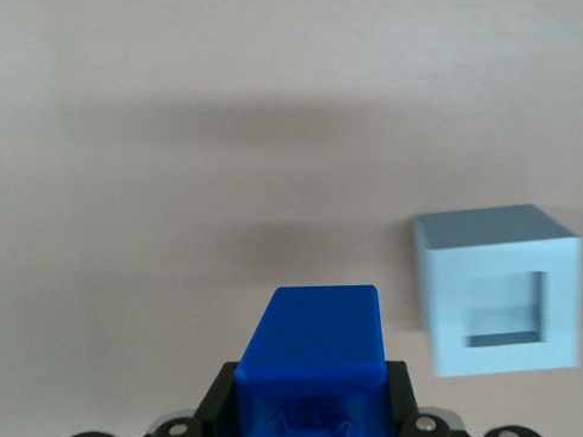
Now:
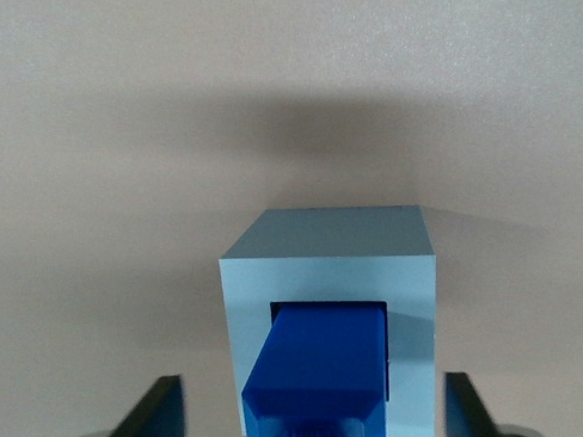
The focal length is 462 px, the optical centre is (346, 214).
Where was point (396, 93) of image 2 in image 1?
[518, 125]
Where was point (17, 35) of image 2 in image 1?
[231, 90]
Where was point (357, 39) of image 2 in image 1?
[492, 87]
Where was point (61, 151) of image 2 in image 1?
[258, 175]
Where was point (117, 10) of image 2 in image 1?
[312, 69]
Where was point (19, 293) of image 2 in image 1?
[214, 288]
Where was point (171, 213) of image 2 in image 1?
[343, 219]
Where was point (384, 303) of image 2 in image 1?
[540, 275]
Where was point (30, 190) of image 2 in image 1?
[231, 207]
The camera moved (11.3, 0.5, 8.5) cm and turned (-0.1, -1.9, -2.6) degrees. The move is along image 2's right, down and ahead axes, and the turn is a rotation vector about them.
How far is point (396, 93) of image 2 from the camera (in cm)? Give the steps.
In image 1: (518, 125)
Lens distortion: small
Without the rotation = (518, 125) rotated by (0.1, 1.9, 2.6) degrees = (540, 131)
Shift in x = 540 - 396 = 144 px
Pixels from centre = 540 - 346 = 194 px
Depth = (focal length * move right - pixels from centre * move ahead) / shift = (462 * 11.3 - 194 * 8.5) / 144 = (5220.6 - 1649) / 144 = 3571.6 / 144 = 24.8 cm
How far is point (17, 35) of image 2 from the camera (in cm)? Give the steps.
In image 1: (231, 90)
Lens distortion: small
Without the rotation = (231, 90) rotated by (0.1, 1.9, 2.6) degrees = (253, 85)
Shift in x = 253 - 17 = 236 px
Pixels from centre = 253 - 346 = -93 px
Depth = (focal length * move right - pixels from centre * move ahead) / shift = (462 * 11.3 - (-93) * 8.5) / 236 = (5220.6 - (-790.5)) / 236 = 6011.1 / 236 = 25.5 cm
